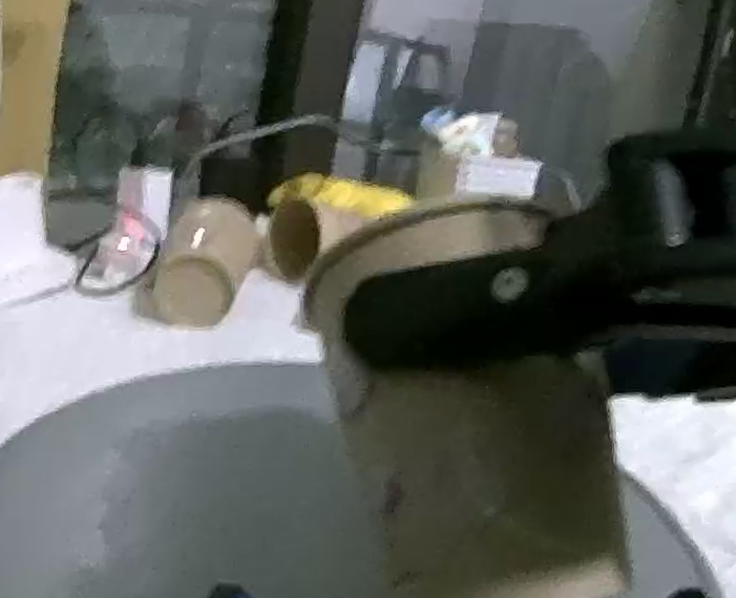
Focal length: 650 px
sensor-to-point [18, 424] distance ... 27.4 cm
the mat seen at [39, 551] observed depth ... 19.3 cm
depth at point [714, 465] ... 31.9 cm
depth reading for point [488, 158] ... 61.2 cm
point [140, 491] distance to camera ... 23.7 cm
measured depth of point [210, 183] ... 54.8 cm
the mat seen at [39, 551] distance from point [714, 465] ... 34.0 cm
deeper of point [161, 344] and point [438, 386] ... point [161, 344]
